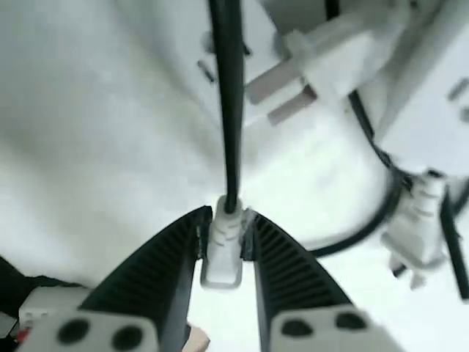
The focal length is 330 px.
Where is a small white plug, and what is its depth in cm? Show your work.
Pixel: (222, 265)
Endpoints: (220, 288), (225, 212)
Span in the image = √((225 - 220)² + (288 - 212)²) = 76 px
Physical span ≈ 2.6 cm
Distance from the camera = focal length × physical span / span in the image = 330 × 2.6 / 76 = 11.3 cm
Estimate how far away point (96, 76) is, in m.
0.12
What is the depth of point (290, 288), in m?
0.09
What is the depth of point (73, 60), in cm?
11.4
